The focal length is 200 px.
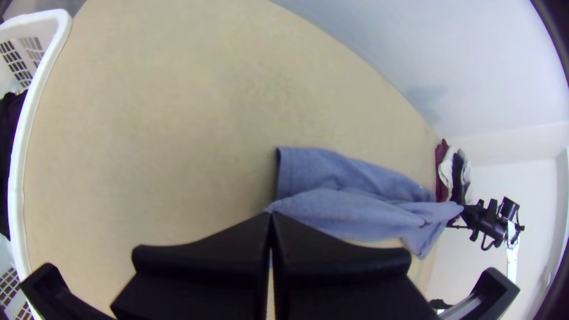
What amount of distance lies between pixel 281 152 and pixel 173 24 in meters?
0.211

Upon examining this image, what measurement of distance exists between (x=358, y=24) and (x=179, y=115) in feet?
1.534

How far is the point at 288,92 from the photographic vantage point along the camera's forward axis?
10.20 inches

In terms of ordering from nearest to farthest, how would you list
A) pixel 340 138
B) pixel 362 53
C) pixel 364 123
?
1. pixel 340 138
2. pixel 364 123
3. pixel 362 53

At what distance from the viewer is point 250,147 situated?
0.748ft

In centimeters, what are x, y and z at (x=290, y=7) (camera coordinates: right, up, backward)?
(4.7, 36.3, -37.0)

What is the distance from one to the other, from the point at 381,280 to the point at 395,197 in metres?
0.403

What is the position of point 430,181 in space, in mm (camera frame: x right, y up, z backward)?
(549, -58, -539)

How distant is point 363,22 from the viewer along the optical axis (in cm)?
37.3

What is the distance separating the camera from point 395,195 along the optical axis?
14.32 inches

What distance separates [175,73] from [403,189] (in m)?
0.471

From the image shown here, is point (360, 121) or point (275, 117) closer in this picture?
point (275, 117)

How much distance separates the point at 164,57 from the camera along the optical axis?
0.598ft

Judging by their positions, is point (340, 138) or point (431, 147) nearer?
point (340, 138)

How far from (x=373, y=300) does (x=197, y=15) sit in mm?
302

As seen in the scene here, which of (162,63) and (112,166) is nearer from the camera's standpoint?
(112,166)

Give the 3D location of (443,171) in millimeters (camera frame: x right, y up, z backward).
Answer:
(636, -27, -548)

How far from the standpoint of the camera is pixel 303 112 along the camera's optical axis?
0.884 feet

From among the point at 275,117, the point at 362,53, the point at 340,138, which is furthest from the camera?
the point at 362,53

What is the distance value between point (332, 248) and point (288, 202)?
0.183 meters

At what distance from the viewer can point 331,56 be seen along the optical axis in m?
0.311

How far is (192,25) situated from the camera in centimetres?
19.7

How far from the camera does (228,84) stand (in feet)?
0.717
